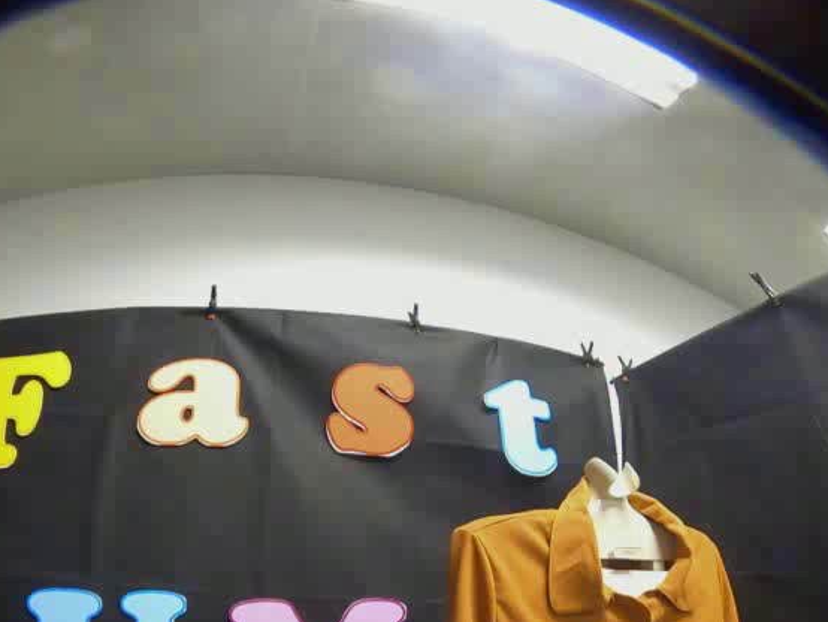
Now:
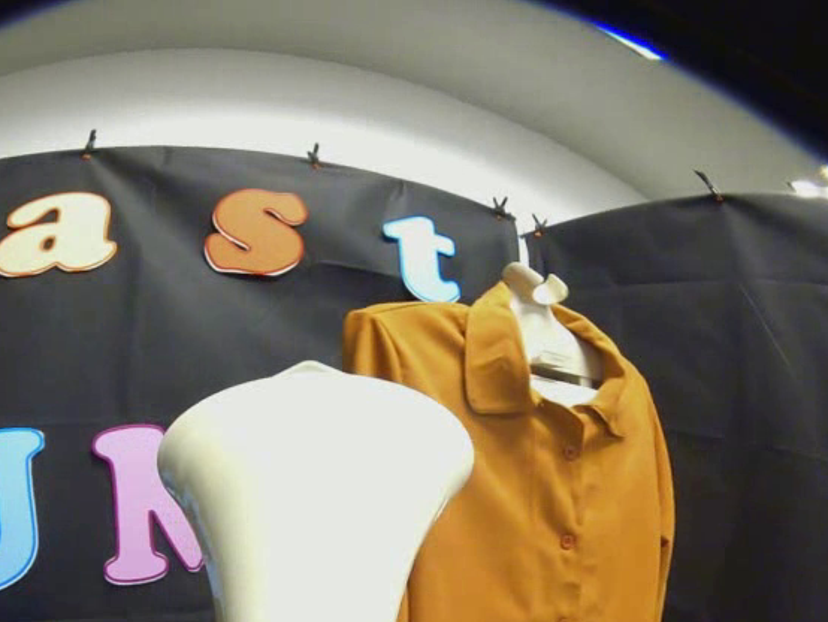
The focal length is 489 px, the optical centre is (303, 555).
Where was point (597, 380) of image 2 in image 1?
[667, 561]
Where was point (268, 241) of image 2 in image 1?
[382, 421]
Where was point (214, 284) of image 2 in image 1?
[336, 465]
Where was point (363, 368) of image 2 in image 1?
[465, 584]
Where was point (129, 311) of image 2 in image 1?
[261, 489]
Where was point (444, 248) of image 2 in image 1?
[540, 413]
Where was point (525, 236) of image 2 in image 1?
[613, 382]
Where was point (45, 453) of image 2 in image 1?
[186, 616]
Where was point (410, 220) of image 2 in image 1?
[507, 386]
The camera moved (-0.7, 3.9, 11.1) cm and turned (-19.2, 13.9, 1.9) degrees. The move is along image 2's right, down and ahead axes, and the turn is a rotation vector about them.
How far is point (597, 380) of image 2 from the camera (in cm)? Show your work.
In image 1: (667, 561)
Lens distortion: too large to triangulate
Depth by eye ≈ 44.8 cm
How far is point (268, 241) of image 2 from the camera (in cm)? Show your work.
In image 1: (382, 421)
Lens distortion: too large to triangulate
Depth by eye ≈ 79.5 cm
